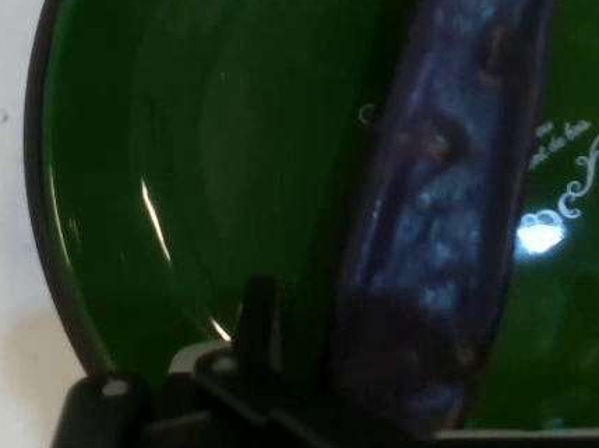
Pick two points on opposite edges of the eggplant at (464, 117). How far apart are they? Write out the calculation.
Actual size: about 3.4 cm
Endpoints: (388, 98), (531, 135)
Size in the image = sqrt((531 - 388)^2 + (135 - 98)^2) = 148 px
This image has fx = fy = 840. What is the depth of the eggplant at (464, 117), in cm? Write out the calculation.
Distance = focal length * actual size / size in the image = 840 * 3.4 / 148 = 19.3 cm
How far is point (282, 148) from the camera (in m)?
0.228
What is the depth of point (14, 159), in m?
0.233
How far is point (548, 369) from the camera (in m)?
0.218
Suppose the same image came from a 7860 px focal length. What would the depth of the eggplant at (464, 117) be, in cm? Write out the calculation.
Distance = focal length * actual size / size in the image = 7860 * 3.4 / 148 = 180.6 cm
